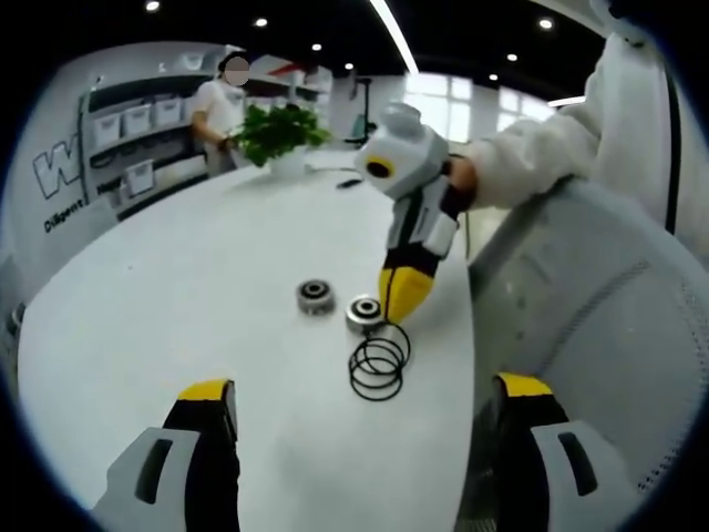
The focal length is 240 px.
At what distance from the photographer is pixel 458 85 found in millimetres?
3478

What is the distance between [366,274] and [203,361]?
0.727 feet

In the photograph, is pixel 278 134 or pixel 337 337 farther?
pixel 278 134

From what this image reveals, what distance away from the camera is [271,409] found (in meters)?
0.15

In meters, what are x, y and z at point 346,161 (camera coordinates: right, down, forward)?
(-0.079, -0.607, 1.188)

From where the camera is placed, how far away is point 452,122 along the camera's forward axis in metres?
3.94

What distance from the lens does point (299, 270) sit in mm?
311

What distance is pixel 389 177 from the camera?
0.21 metres

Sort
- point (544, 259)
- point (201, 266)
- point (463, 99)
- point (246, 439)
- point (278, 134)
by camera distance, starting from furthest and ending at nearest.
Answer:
point (463, 99) > point (278, 134) > point (201, 266) > point (544, 259) > point (246, 439)

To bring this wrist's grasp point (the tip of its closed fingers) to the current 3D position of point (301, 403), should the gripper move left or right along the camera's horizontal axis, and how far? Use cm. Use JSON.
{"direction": "left", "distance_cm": 5.0}

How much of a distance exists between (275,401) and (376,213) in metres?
0.42

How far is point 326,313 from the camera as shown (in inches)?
9.72

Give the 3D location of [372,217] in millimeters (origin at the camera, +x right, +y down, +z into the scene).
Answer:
(25, -112, 475)

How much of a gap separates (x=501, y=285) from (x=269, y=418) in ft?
0.99

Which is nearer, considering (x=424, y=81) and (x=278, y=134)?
(x=278, y=134)

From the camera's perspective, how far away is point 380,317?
0.22 meters

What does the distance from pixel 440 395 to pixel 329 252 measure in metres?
0.26

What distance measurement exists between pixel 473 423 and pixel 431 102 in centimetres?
544.3

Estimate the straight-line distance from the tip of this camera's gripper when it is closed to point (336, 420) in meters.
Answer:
0.07

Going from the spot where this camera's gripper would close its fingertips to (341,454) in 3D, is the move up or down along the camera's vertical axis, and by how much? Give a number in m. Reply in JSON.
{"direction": "down", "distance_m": 0.069}

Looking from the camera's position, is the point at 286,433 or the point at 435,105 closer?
the point at 286,433

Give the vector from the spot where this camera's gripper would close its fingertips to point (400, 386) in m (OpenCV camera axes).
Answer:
(0.029, 0.035, 0.060)

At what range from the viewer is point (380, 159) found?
190 mm

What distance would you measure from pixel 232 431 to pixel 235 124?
173.1 centimetres

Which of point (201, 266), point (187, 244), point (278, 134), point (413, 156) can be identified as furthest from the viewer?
point (278, 134)

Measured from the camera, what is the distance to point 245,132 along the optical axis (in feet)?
2.08

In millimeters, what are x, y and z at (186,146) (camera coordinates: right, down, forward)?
(-1990, -1434, 1853)
